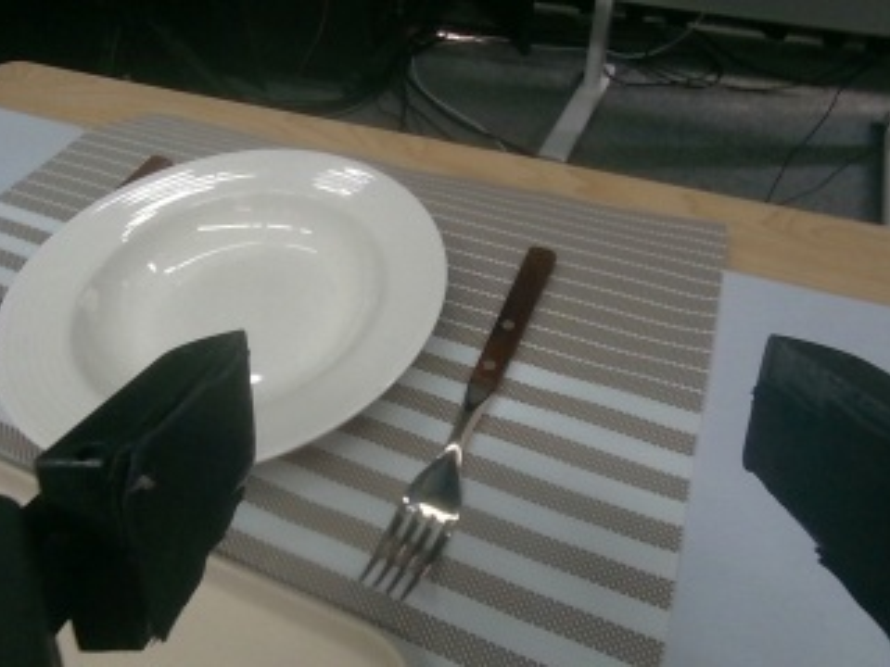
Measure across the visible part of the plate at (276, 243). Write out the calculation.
Physical size ~ 20.8 cm
Edges: (12, 288), (437, 315)
Apparent size = sqrt((437 - 12)**2 + (315 - 288)**2) = 426 px
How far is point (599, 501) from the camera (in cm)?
25.0
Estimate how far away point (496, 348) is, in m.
0.292
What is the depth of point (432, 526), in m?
0.244
